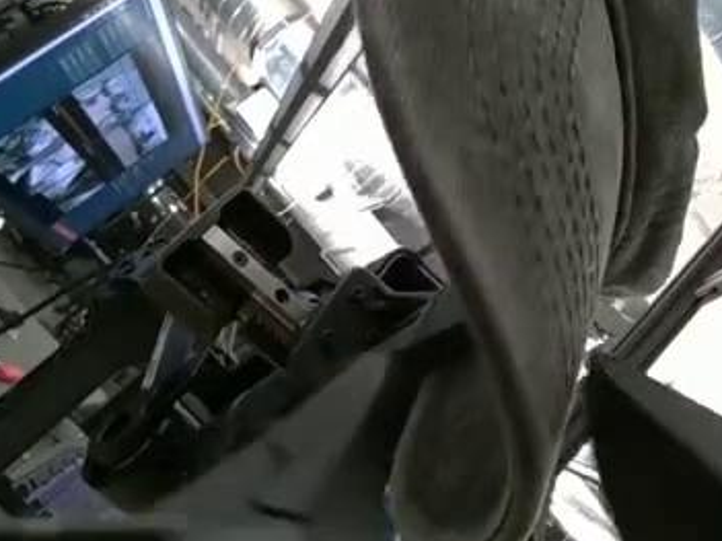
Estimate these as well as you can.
point [465, 186] distance to camera: 3.6 inches
depth to point [245, 326]: 9.3 inches
point [77, 186] depth from viewpoint: 52.5 inches
